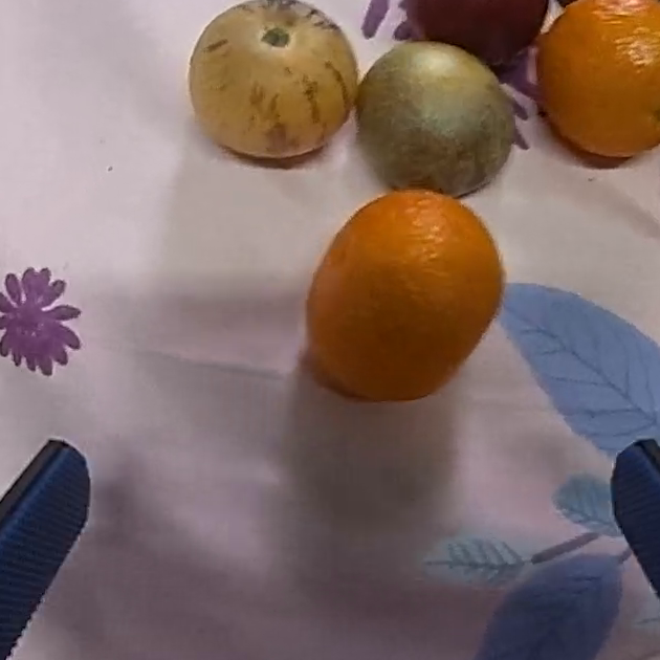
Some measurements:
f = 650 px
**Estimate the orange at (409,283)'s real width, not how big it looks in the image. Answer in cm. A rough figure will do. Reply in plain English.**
4 centimeters or so.

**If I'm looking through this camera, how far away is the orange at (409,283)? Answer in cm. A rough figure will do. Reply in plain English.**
12 centimeters or so.

